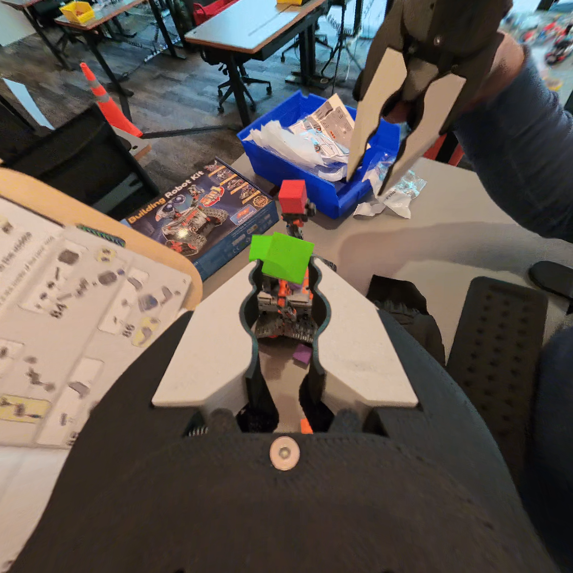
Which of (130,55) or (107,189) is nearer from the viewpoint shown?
(107,189)

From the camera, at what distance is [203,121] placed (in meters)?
2.75

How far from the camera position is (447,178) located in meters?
0.54

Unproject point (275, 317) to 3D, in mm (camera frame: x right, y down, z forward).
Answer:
(-17, 48, 367)

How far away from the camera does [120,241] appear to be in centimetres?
26.4

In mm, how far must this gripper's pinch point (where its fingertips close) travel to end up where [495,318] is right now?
399

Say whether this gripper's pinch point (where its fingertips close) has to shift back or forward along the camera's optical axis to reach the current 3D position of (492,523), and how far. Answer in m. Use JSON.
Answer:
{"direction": "back", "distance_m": 0.109}

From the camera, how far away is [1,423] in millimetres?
183

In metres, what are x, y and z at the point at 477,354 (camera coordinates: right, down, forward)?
(0.283, 0.101, 0.356)

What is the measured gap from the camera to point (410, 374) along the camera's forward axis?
0.07 metres

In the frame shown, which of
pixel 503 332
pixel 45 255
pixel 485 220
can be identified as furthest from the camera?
pixel 485 220

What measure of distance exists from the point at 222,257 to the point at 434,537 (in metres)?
0.49

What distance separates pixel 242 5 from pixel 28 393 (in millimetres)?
3148

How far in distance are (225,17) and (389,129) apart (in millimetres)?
2555

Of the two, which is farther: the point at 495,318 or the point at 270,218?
the point at 270,218

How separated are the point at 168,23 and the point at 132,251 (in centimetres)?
641.2

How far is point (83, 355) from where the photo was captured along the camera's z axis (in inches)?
8.61

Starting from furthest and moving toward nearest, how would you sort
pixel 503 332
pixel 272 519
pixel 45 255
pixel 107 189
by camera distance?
pixel 107 189, pixel 503 332, pixel 45 255, pixel 272 519

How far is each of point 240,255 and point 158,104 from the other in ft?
12.24

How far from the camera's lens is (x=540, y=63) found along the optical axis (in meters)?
1.33

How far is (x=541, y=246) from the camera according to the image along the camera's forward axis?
17.30 inches

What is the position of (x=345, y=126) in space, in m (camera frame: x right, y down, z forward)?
(0.131, -0.357, 0.535)

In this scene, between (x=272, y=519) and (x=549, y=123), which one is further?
(x=549, y=123)

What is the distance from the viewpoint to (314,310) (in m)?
0.11

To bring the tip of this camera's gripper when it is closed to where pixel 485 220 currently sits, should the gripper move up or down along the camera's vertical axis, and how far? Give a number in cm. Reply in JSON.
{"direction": "up", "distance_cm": 11.6}

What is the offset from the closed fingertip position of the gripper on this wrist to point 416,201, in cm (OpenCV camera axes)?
(28.2, -16.8, 36.9)

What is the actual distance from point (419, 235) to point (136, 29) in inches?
267.20
